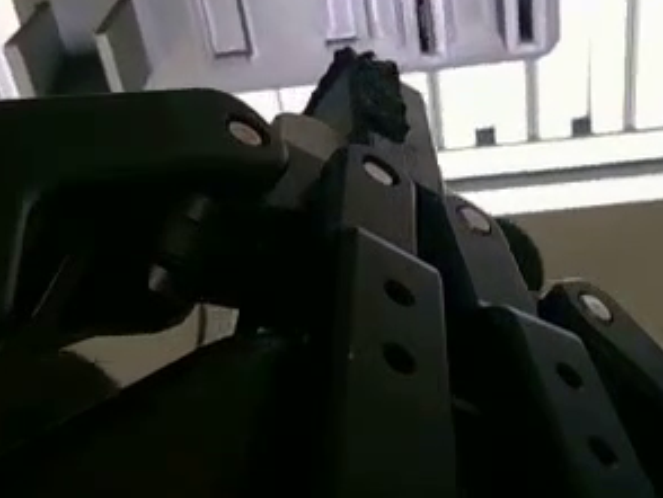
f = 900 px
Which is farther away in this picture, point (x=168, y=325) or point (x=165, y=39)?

point (x=165, y=39)

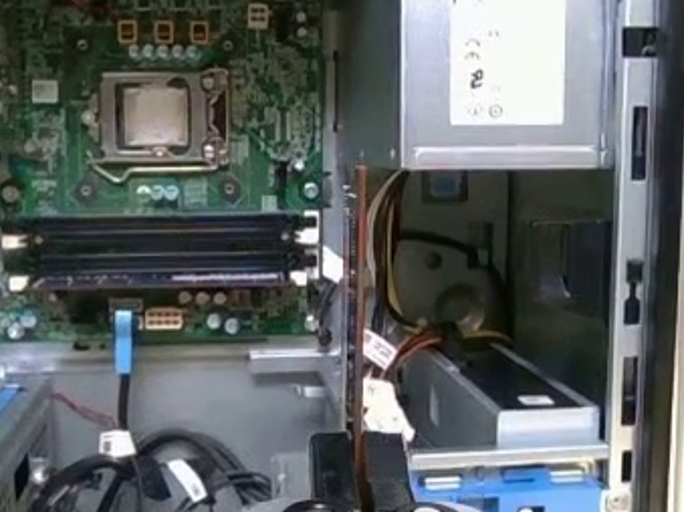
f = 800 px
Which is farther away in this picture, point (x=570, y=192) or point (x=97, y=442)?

point (x=97, y=442)

